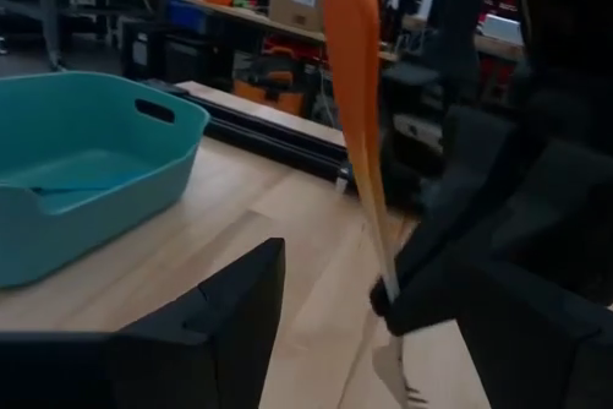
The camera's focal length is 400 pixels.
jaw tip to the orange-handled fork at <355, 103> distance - 0.05m
